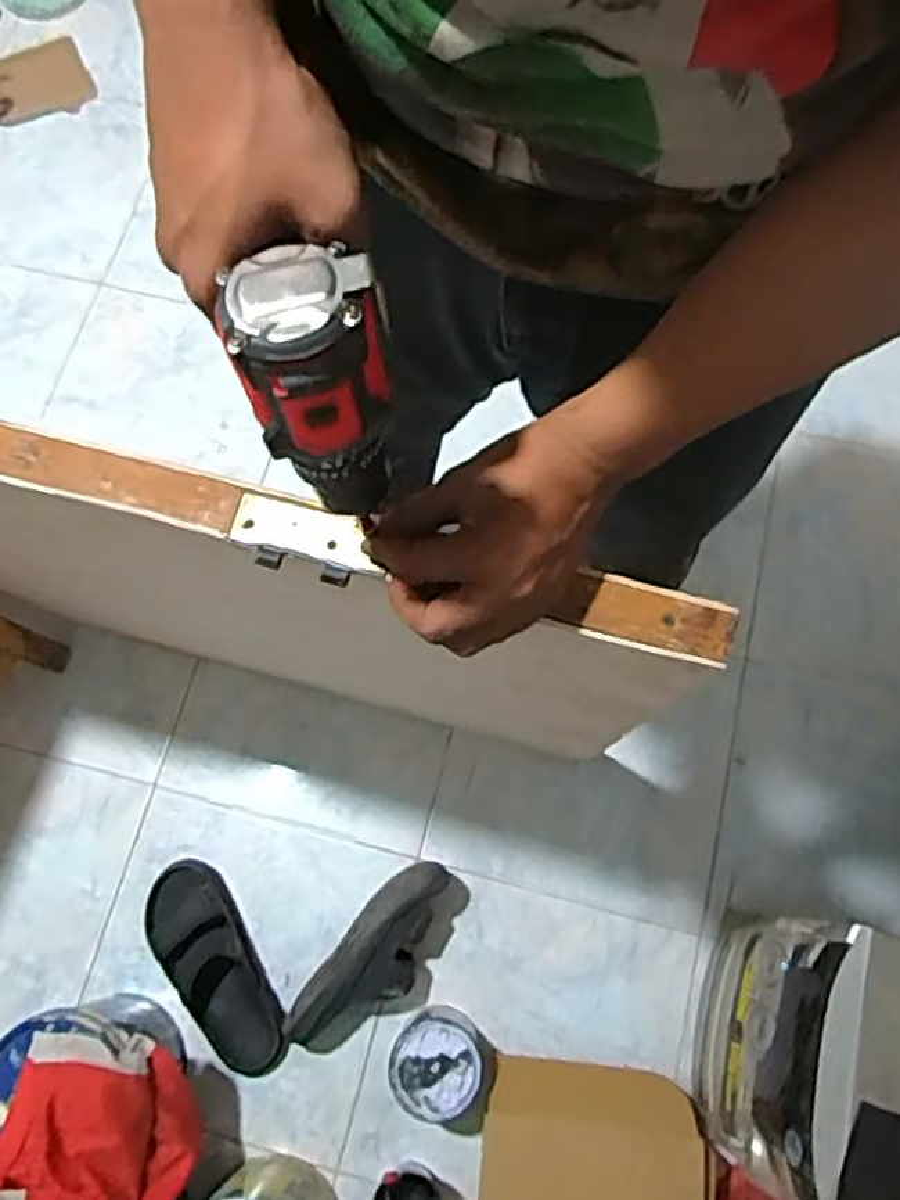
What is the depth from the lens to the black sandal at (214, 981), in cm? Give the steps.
Opposite edges: (164, 869), (266, 1074)
Physical size across the line of sight ≈ 30.3 cm
Size in the image = √((266 - 164)² + (1074 - 869)²) = 229 px
Focal length ≈ 890 px
Depth = focal length · physical size / size in the image = 890 · 30.3 / 229 = 117.8 cm
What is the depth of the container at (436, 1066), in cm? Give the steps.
Opposite edges: (436, 1006), (436, 1125)
Physical size across the line of sight ≈ 14.8 cm
Size in the image = 1125 - 1006 = 119 px
Depth = focal length · physical size / size in the image = 890 · 14.8 / 119 = 110.7 cm
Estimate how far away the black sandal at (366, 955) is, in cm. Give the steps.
Opposite edges: (444, 867), (307, 1049)
Physical size across the line of sight ≈ 29.8 cm
Size in the image = √((444 - 307)² + (1049 - 867)²) = 228 px
Depth = focal length · physical size / size in the image = 890 · 29.8 / 228 = 116.3 cm
